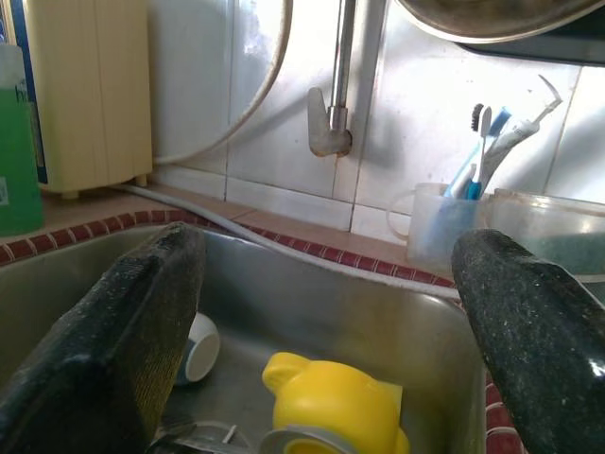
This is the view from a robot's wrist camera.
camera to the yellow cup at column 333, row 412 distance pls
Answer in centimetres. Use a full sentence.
Measured from the camera, the yellow cup at column 333, row 412 is 28.6 cm away.

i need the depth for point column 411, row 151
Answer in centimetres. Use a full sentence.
The estimated depth of point column 411, row 151 from the camera is 42.3 cm.

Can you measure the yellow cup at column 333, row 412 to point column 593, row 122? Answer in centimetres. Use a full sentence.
As the crow flies, the yellow cup at column 333, row 412 to point column 593, row 122 is 34.6 cm.

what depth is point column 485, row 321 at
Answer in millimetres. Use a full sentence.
The range from the camera to point column 485, row 321 is 86 mm.

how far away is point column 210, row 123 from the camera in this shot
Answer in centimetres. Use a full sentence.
Looking through the camera, point column 210, row 123 is about 52.7 cm away.

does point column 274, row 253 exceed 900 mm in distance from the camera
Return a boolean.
false

